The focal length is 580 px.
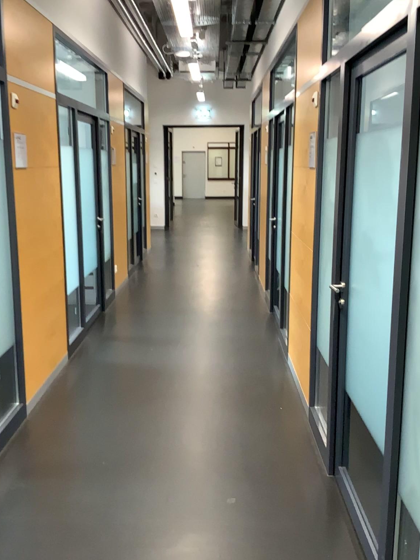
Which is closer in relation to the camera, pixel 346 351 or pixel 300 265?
pixel 346 351

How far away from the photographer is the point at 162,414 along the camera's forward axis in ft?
12.1

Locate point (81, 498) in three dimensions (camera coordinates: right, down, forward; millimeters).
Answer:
(-615, 1040, 2785)

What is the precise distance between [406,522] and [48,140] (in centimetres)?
331

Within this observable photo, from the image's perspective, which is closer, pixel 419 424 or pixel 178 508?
pixel 419 424

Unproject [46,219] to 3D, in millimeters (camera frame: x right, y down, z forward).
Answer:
(-1166, -431, 4065)

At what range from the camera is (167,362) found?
460 cm

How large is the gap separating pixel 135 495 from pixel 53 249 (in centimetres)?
202

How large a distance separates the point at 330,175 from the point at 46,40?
2286mm

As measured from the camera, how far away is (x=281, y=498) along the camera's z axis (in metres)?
2.81

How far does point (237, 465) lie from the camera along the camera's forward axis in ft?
10.2

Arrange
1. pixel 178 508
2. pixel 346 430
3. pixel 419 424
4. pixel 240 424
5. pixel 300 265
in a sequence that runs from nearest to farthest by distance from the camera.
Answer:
pixel 419 424, pixel 178 508, pixel 346 430, pixel 240 424, pixel 300 265

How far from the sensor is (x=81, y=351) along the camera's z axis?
4.83 m

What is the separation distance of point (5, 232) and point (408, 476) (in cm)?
252

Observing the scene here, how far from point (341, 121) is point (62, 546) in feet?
8.12

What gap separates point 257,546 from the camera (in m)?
2.46

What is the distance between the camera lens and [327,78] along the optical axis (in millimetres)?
3194

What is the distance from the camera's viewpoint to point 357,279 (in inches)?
104

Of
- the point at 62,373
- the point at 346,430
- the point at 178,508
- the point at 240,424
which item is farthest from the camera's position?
the point at 62,373

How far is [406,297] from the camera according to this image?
187 centimetres

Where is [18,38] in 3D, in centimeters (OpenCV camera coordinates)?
(-121, -153, 358)

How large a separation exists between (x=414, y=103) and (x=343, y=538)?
71.5 inches

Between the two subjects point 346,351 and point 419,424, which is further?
point 346,351
